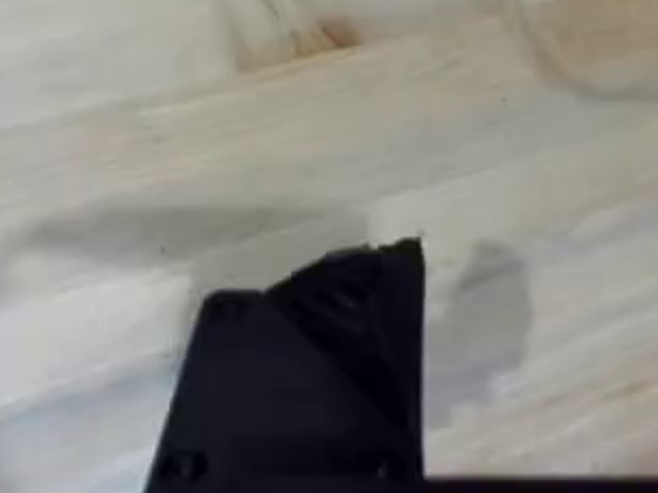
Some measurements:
The z-distance from the camera to the point at (x=57, y=259) is 0.437 meters.
In camera coordinates, the point at (x=157, y=7) has a depth of 0.446 meters.
From the viewpoint of this photo, the point at (x=296, y=244) is 0.456 meters away.
Along the camera's viewing axis, the point at (x=513, y=250) is 0.476 meters out.
